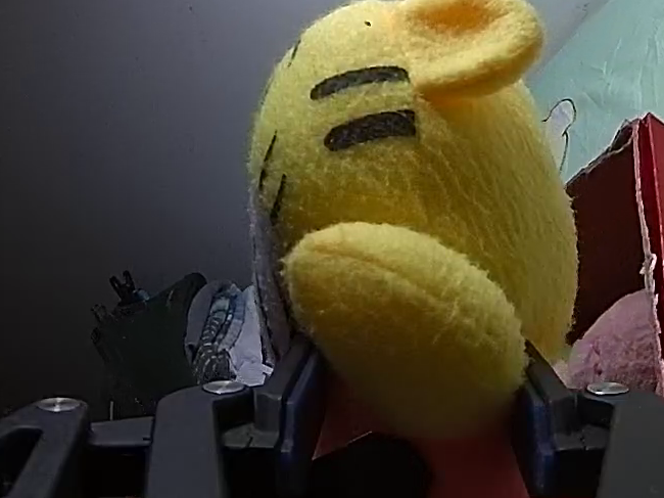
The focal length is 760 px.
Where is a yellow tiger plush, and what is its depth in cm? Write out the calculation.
Location: (404, 176)
Edges: (378, 0), (450, 437)
Apparent size = sqrt((450 - 378)^2 + (437 - 0)^2) = 443 px
Real size: about 7.2 cm
Depth = focal length * real size / apparent size = 760 * 7.2 / 443 = 12.4 cm
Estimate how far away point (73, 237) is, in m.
1.074
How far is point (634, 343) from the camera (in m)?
0.247
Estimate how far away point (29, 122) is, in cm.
92.9
